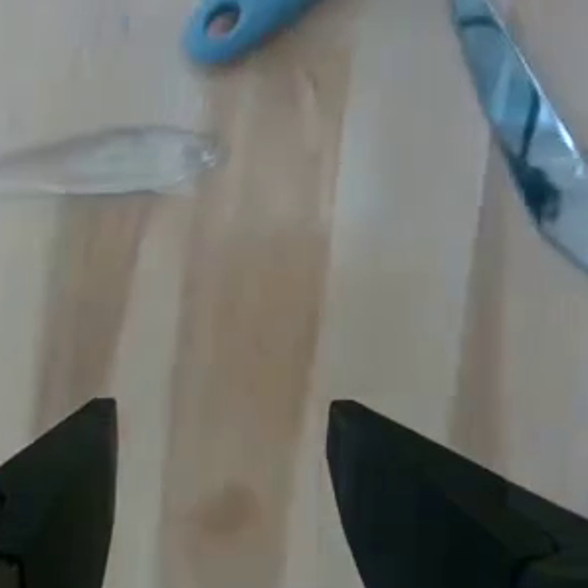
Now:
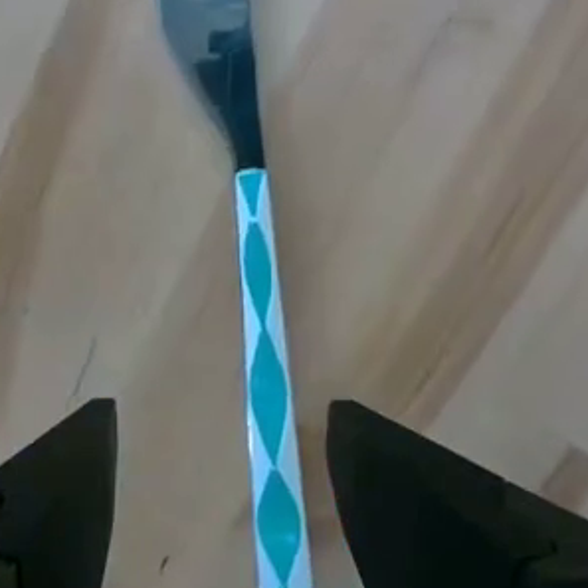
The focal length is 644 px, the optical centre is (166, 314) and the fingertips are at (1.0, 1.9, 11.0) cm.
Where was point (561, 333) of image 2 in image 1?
out of view
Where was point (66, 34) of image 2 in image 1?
[481, 250]
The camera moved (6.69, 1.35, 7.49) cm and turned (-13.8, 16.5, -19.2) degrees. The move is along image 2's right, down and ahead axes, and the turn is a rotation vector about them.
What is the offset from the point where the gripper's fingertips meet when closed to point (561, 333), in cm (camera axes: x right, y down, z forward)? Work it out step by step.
In image 1: out of view, so can't triangulate
Depth ~ 16.5 cm
Right of the camera = (x - centre x) * depth / focal length = (561 - 166) * 16.5 / 644 = 10.1 cm
Down from the camera = (y - centre y) * depth / focal length = (333 - 314) * 16.5 / 644 = 0.5 cm
Offset = (right, down, depth) - fingertips = (10.1, 0.5, 16.5) - (1.0, 1.9, 11.0) = (9.1, -1.4, 5.5) cm
Is that point where the fingertips would close? no
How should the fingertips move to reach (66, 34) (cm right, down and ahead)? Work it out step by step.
In image 1: (481, 250)
Lens distortion: small
Without the rotation = (481, 250) rotated by (13.8, -16.5, 19.2) degrees = (312, 176)
Disparity in x = 312 - 66 = 246 px
Pixels from centre = 312 - 166 = 146 px
Depth = (focal length * move right - pixels from centre * move ahead) / disparity = (644 * 6.69 - 146 * 7.49) / 246 = (4308.36 - 1093.54) / 246 = 3214.82 / 246 = 13.1 cm
Right of the camera = (x - centre x) * depth / focal length = (66 - 166) * 13.1 / 644 = -2.0 cm
Down from the camera = (y - centre y) * depth / focal length = (34 - 314) * 13.1 / 644 = -5.7 cm
Offset = (right, down, depth) - fingertips = (-2.0, -5.7, 13.1) - (1.0, 1.9, 11.0) = (-3.0, -7.6, 2.1) cm
Is that point where the fingertips would close? no
